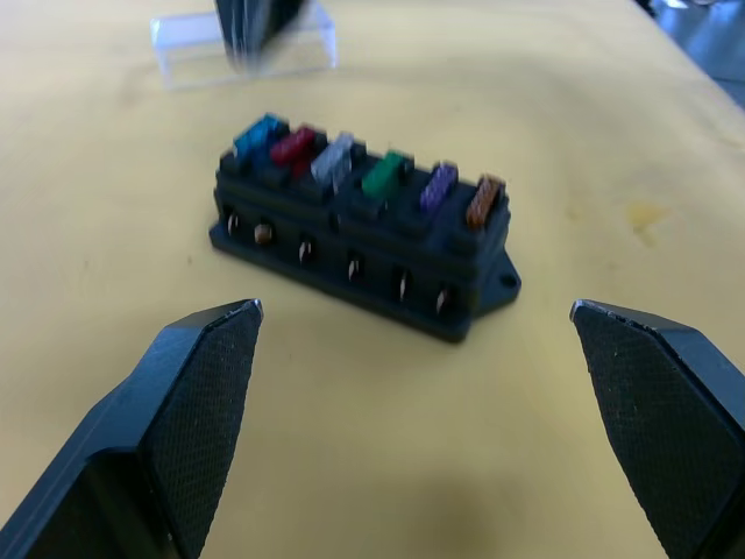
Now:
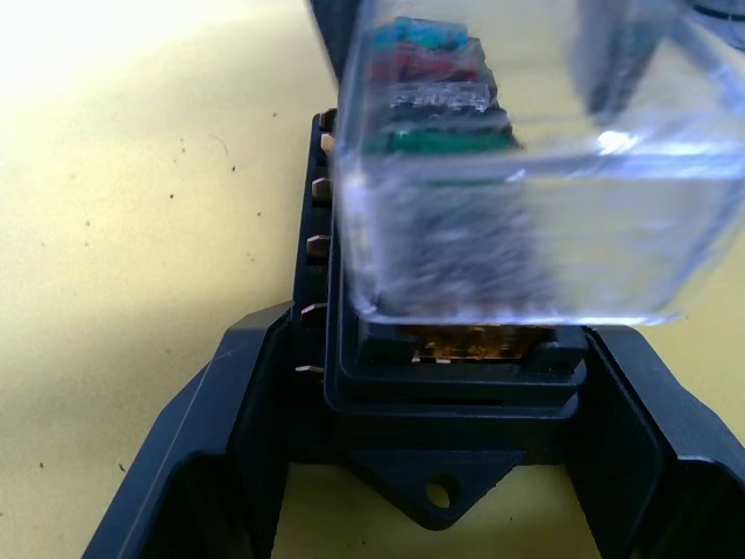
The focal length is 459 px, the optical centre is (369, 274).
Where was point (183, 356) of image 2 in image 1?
[330, 306]
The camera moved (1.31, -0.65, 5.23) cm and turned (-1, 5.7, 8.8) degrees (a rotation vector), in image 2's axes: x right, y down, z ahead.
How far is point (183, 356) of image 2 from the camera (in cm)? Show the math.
Match in image 1: (330, 306)
Lens distortion: small
With the camera's turn undone = (330, 306) rotated by (1, -5.7, -8.8) degrees = (289, 308)
Parallax in x = 289 − 183 = 106 px
Pixels from centre = 289 − 369 = -80 px
Depth = (focal length × move right − pixels from centre × move ahead) ÷ parallax = (459 × 1.31 − (-80) × 5.23) ÷ 106 = (601.29 − (-418.4)) ÷ 106 = 1019.69 ÷ 106 = 9.6 cm
